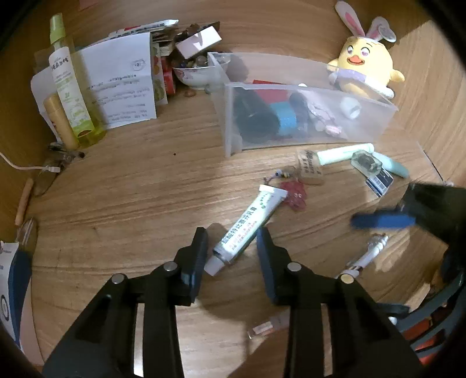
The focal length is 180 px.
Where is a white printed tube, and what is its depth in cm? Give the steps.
Position in the image: (241, 234)
Edges: (235, 223), (254, 237)
Size in pixels = √((254 − 235)² + (237 − 223)²) = 24 px
Physical size ≈ 1.7 cm
Distance = focal length × physical size ÷ size in pixels = 180 × 1.7 ÷ 24 = 12.8 cm
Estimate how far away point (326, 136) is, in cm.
19.2
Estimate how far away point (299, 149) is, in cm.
19.4
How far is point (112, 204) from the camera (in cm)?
14.6
